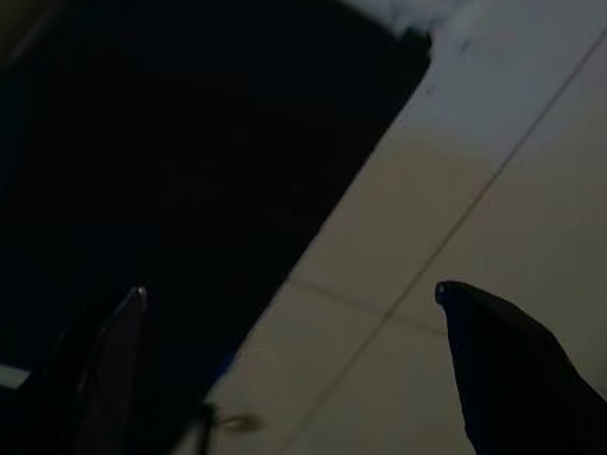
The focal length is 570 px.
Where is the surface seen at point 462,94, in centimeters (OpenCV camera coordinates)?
(20.9, -17.7, 77.1)

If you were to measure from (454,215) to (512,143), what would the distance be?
0.436 ft

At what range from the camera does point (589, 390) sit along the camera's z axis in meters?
0.084

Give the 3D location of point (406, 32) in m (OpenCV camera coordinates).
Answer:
(0.123, -0.235, 0.693)

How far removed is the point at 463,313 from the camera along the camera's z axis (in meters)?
0.105

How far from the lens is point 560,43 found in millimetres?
784

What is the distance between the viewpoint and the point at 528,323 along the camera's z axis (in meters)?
0.094

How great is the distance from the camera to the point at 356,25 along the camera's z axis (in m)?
0.661

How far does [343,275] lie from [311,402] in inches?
11.24

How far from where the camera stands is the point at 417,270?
3.036ft

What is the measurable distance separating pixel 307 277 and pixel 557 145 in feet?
1.379

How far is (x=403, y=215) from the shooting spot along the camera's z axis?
854mm

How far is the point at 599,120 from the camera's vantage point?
882 mm

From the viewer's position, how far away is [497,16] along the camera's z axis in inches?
28.55

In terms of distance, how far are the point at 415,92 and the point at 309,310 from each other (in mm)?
364

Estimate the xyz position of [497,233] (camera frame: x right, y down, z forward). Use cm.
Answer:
(30.8, 0.9, 94.1)
